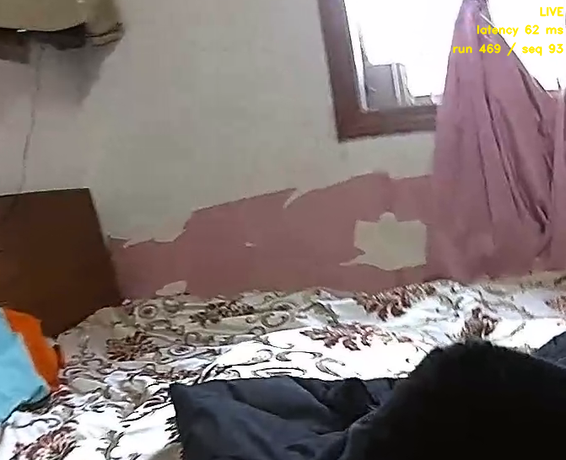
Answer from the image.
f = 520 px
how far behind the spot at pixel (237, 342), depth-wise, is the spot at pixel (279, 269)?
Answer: ~0.43m
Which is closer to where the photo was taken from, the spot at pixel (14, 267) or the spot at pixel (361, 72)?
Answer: the spot at pixel (14, 267)
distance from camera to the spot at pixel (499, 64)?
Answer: ~1.33m
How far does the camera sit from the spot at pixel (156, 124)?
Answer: ~1.71m
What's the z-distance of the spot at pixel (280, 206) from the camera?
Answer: ~1.59m
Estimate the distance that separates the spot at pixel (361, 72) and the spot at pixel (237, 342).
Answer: ~0.90m
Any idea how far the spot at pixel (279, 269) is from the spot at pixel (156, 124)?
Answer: ~0.64m
